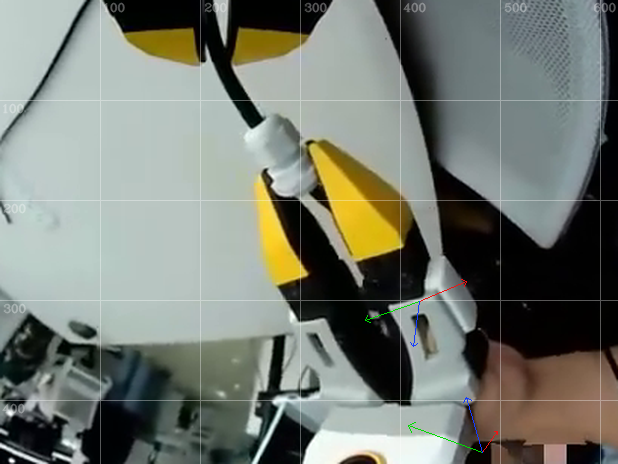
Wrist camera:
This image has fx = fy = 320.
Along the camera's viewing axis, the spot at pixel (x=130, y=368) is 9 ft out.
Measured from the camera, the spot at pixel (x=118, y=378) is 8 ft away.
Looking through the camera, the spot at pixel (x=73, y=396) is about 6 ft away.
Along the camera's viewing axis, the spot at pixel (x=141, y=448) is 8 ft out.
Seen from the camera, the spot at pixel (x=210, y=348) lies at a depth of 8 ft.
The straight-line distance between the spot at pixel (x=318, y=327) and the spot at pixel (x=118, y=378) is 11 ft.
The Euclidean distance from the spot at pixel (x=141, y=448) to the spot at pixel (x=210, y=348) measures 5 ft.
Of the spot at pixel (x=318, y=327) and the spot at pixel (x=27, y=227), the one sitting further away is the spot at pixel (x=27, y=227).
